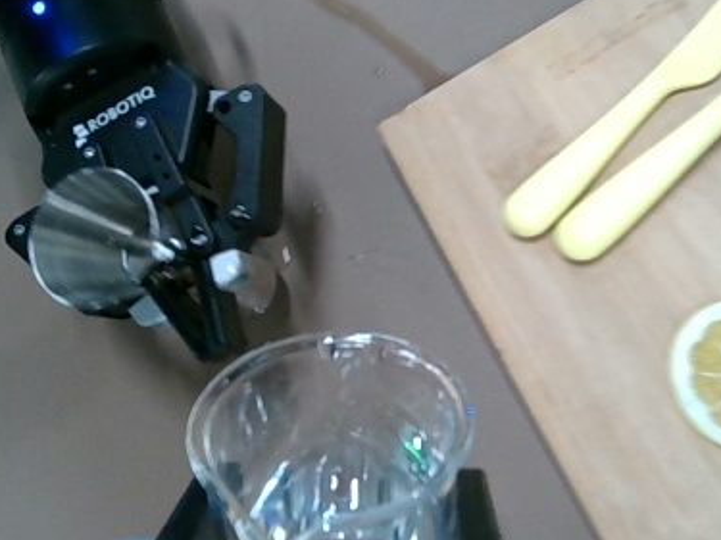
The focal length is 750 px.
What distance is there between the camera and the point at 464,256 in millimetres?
330

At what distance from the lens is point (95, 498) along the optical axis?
1.238 ft

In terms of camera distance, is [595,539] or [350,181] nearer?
[595,539]

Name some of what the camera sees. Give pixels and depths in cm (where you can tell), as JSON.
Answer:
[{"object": "beaker", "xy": [331, 515]}, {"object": "metal cup", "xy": [93, 237], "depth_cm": 25.2}]

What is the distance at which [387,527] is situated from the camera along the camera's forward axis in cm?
14.5

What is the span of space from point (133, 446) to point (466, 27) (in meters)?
0.271

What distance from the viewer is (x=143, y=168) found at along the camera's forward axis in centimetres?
26.4

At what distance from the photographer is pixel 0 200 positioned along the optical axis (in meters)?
0.447

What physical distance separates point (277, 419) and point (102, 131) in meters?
0.151

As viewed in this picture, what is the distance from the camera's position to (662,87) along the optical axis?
31.5cm

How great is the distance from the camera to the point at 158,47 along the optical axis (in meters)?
0.280

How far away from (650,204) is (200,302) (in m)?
0.185

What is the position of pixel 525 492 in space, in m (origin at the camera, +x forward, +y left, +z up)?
(0.314, -0.070, -0.094)

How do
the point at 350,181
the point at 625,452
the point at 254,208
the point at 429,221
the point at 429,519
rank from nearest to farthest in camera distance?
the point at 429,519 → the point at 254,208 → the point at 625,452 → the point at 429,221 → the point at 350,181

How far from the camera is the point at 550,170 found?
320mm

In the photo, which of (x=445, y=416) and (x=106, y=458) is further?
(x=106, y=458)

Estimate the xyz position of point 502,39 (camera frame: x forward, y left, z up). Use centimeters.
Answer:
(36.9, -7.2, 11.7)

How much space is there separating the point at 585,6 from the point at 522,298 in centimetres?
14.4
